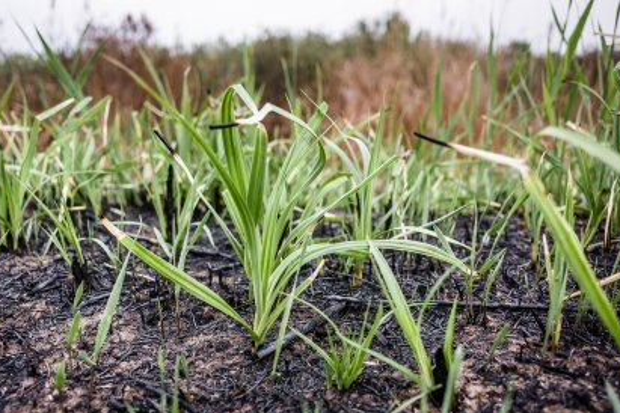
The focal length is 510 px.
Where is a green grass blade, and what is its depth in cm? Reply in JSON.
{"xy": [174, 275], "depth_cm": 56.3}
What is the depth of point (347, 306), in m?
0.683
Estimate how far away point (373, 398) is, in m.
0.532
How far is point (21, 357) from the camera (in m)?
0.590
